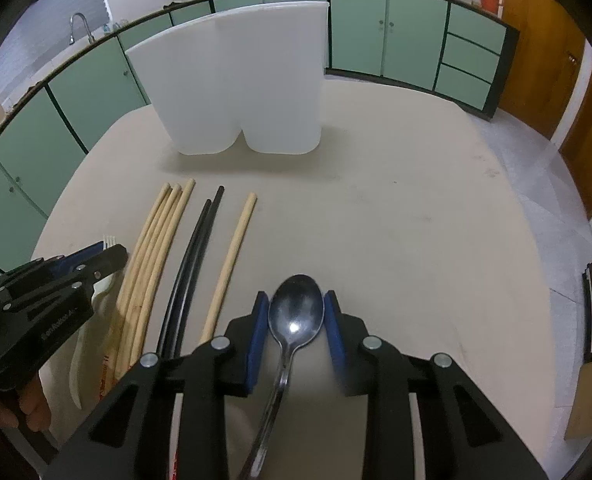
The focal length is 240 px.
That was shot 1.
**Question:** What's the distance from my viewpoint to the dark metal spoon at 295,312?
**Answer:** It's roughly 11.4 centimeters from the lens.

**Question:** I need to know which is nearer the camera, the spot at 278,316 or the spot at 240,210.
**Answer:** The nearer one is the spot at 278,316.

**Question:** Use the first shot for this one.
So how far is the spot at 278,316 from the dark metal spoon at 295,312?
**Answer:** 0.9 centimeters or so.

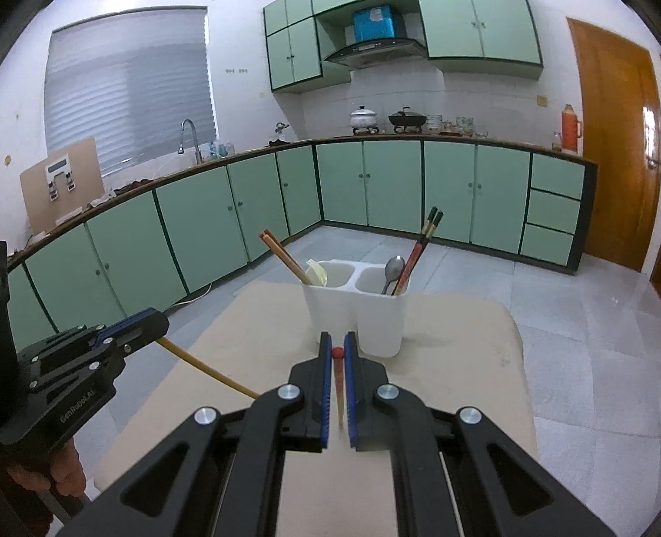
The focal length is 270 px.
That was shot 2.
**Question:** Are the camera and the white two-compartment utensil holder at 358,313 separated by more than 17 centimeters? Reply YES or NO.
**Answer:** YES

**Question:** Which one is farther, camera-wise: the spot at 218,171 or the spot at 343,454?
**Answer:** The spot at 218,171, I'd say.

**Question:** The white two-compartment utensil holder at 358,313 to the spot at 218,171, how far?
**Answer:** I get 144.9 centimeters.

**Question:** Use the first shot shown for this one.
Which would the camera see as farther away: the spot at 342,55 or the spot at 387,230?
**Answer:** The spot at 342,55 is farther.

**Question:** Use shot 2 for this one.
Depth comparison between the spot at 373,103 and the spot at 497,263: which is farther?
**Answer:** The spot at 373,103 is further.

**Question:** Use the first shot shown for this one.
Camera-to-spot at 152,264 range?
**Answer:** The camera is 14.3 centimeters from the spot at 152,264.

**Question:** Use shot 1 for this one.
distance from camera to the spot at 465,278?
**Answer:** Somewhere near 12.2 centimeters.

